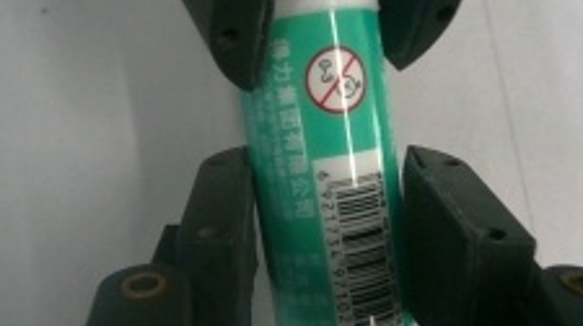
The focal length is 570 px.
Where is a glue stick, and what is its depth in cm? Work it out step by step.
Pixel: (322, 156)
Opposite edges: (253, 162), (392, 145)
Apparent size = sqrt((392 - 253)^2 + (162 - 145)^2) = 140 px
Actual size ≈ 2.0 cm
Distance = focal length * actual size / apparent size = 570 * 2.0 / 140 = 8.1 cm
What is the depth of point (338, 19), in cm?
7.5
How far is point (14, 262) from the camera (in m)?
0.110
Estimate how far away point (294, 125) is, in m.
0.077
